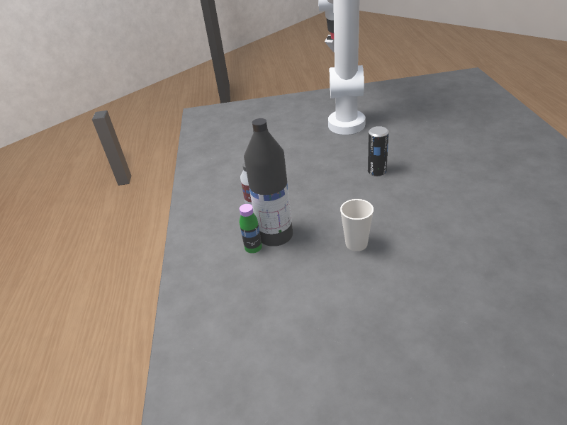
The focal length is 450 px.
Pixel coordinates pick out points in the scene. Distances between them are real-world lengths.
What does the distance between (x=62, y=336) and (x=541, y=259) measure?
1.697m

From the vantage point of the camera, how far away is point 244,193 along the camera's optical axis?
1205 mm

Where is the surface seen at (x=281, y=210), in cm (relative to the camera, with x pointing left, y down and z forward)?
(0.4, -0.6, 103.0)

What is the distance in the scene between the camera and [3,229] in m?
2.384

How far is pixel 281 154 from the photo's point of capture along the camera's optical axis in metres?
0.962

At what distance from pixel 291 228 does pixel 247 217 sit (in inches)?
5.16

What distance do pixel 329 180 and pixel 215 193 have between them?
0.327 meters

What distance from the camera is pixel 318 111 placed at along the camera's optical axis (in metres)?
1.618

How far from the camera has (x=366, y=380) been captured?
2.616ft

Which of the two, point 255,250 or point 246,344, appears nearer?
point 246,344

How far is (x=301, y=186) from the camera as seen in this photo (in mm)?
1270

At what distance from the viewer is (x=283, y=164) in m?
0.974

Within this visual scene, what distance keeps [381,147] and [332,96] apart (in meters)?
0.298

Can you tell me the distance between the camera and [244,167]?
116.0 centimetres

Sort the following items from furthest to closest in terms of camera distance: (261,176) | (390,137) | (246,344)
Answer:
(390,137) → (261,176) → (246,344)

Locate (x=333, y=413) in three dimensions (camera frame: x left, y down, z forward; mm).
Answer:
(-84, 337, 757)

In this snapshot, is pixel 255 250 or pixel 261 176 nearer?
pixel 261 176

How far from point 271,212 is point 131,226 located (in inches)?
58.22

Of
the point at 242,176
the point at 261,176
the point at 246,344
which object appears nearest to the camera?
the point at 246,344

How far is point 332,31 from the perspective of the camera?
1.599 m

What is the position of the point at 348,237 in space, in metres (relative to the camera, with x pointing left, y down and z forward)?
(-0.148, 0.057, 1.030)

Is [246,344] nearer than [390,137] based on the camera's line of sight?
Yes

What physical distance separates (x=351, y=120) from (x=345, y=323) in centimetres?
77.5
